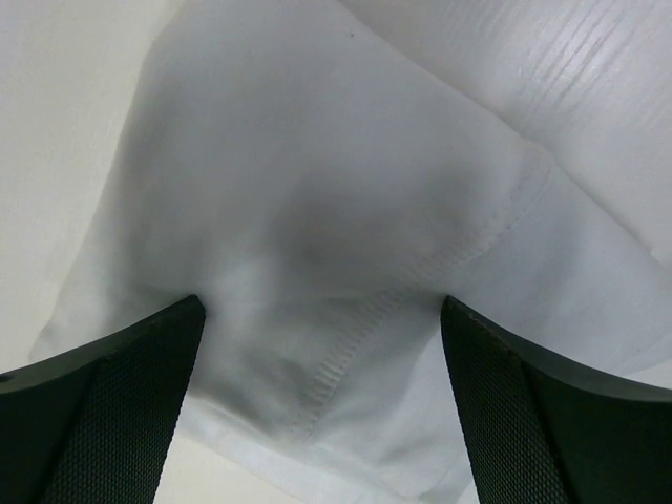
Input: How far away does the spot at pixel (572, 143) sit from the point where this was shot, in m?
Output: 0.137 m
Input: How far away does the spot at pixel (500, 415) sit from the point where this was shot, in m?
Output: 0.093 m
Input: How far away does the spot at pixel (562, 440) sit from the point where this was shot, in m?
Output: 0.068 m
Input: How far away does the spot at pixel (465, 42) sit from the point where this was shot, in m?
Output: 0.124 m
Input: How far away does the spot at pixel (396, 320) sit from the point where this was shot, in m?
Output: 0.153 m
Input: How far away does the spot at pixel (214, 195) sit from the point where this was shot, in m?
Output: 0.138 m
